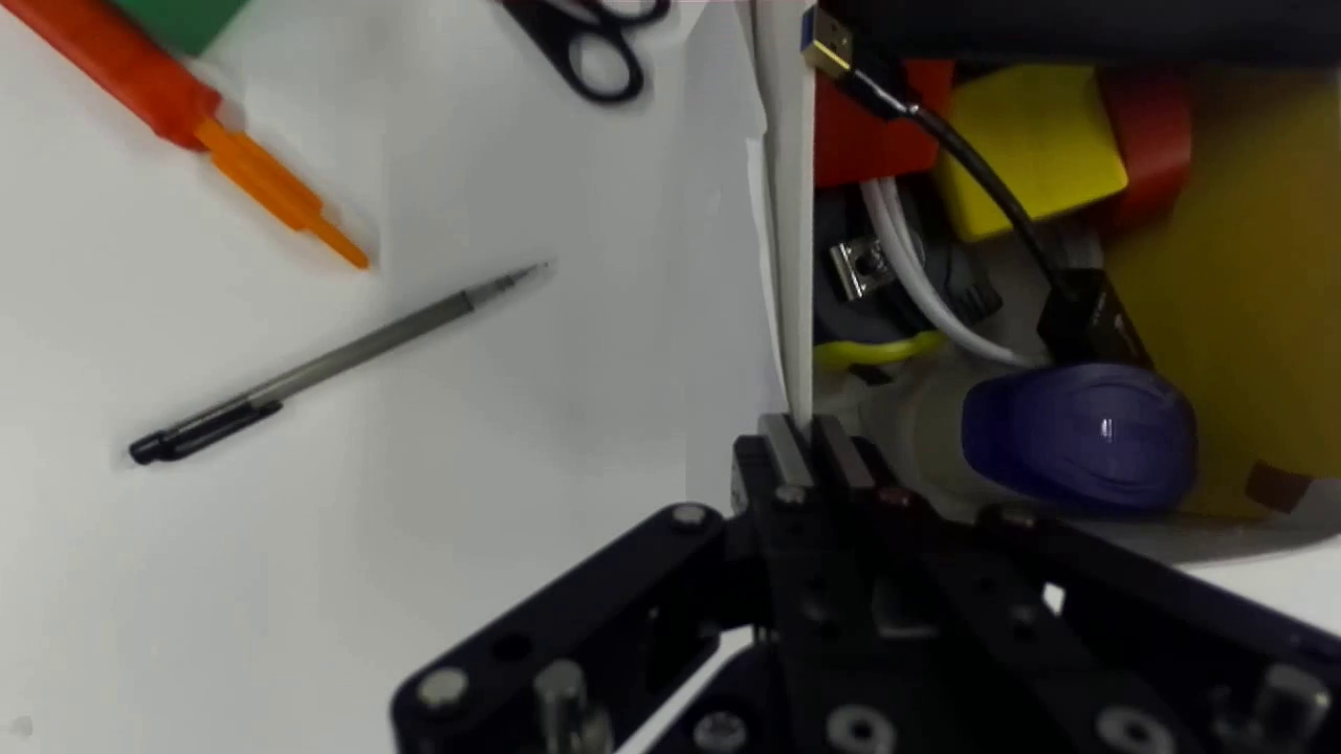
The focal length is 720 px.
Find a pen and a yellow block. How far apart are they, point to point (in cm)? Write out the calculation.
Pen: pixel (345, 357), depth ≈ 25.1 cm
Yellow block: pixel (1033, 148), depth ≈ 23.1 cm
Difference across the image ≈ 24.0 cm
Depth difference = 25.1 - 23.1 = 2.0 cm
Distance = sqrt(difference across the image^2 + depth difference^2) = sqrt(24.0^2 + 2.0^2) = 24.1 cm
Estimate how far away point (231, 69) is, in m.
0.231
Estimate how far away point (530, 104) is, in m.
0.254
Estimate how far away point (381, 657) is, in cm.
27.5
